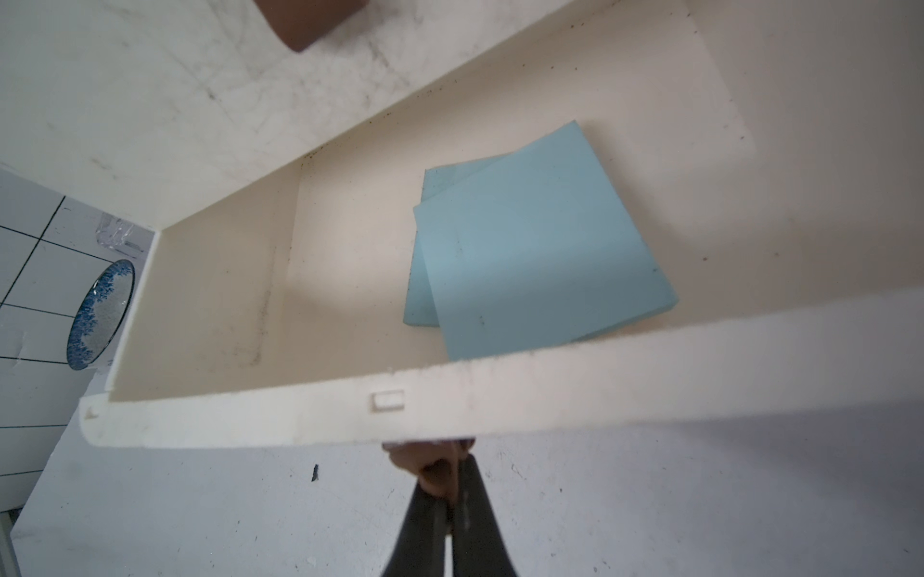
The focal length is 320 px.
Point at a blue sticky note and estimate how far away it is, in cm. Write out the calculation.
Location: (544, 271)
Edges: (435, 309), (627, 212)
Size in pixels = √((627 - 435)² + (309 - 212)²) = 215 px
Physical size ≈ 7.3 cm
Distance from the camera = focal length × physical size / size in pixels = 320 × 7.3 / 215 = 10.9 cm
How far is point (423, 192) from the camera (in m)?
0.153
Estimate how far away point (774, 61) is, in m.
0.097
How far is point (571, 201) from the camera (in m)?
0.113
